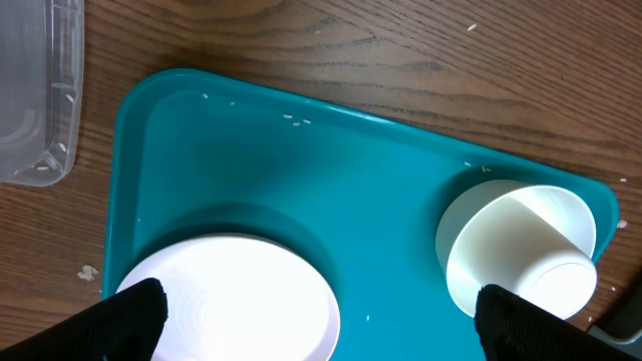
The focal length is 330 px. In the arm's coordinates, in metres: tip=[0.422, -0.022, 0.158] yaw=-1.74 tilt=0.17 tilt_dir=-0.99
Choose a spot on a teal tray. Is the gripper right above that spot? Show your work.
Teal tray: at (339, 186)
Going straight down, the gripper lands at: (294, 154)
Error right in the image ≈ 0.035 m
Error up in the image ≈ -0.026 m
Image right, in the arm's axes = (cos(yaw), sin(yaw)) = (cos(-1.74), sin(-1.74)) = (-0.168, -0.986)
Image up, in the arm's axes = (-sin(yaw), cos(yaw)) = (0.986, -0.168)
Move = error right · image right + error up · image up = 0.035 · (-0.168, -0.986) + (-0.026) · (0.986, -0.168) = (-0.032, -0.030) m
Goal = tip + move = (0.422, -0.022) + (-0.032, -0.030) = (0.390, -0.052) m
Distance to move = √((-0.032)² + (-0.030)²) = 0.044 m
Lined up (within 0.02 m)? 0.044 ≥ 0.02, so no
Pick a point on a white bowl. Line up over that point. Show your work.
White bowl: at (516, 235)
Going straight down, the gripper lands at: (294, 154)
Error right in the image ≈ 0.146 m
Error up in the image ≈ -0.043 m
Image right, in the arm's axes = (cos(yaw), sin(yaw)) = (cos(-1.74), sin(-1.74)) = (-0.168, -0.986)
Image up, in the arm's axes = (-sin(yaw), cos(yaw)) = (0.986, -0.168)
Move = error right · image right + error up · image up = 0.146 · (-0.168, -0.986) + (-0.043) · (0.986, -0.168) = (-0.067, -0.137) m
Goal = tip + move = (0.422, -0.022) + (-0.067, -0.137) = (0.355, -0.159) m
Distance to move = √((-0.067)² + (-0.137)²) = 0.153 m
Already lined up (within 0.02 m)? 0.153 ≥ 0.02, so no
